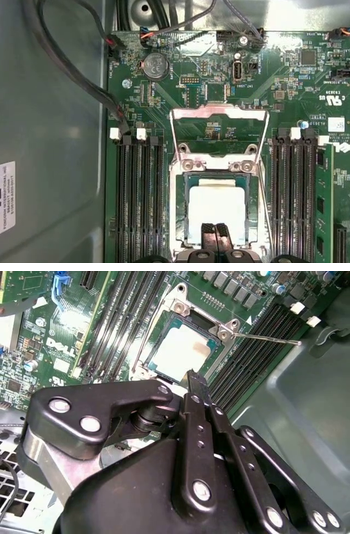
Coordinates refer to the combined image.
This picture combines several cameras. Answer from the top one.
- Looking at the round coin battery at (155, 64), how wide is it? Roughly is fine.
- ~2 cm
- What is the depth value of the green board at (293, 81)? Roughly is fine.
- ~22 cm
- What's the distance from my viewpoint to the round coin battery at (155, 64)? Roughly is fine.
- ~22 cm
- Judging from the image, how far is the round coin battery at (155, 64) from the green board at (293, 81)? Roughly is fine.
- ~11 cm
